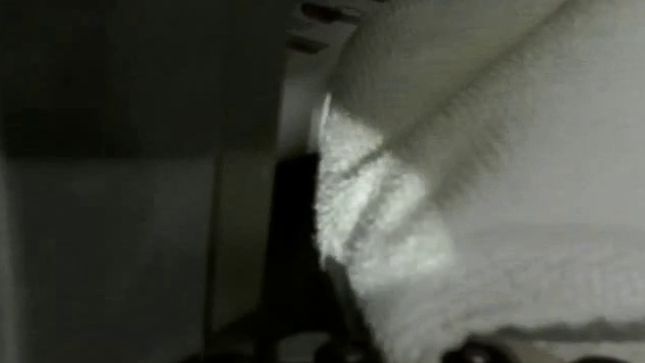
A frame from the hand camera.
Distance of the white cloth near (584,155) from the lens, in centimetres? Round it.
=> 15 cm
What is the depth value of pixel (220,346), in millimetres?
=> 130 mm
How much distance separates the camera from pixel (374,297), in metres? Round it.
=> 0.15 m
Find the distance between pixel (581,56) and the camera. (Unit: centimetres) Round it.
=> 15 cm
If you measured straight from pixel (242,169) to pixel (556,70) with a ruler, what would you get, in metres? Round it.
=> 0.07 m
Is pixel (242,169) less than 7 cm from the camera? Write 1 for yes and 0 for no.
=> 0
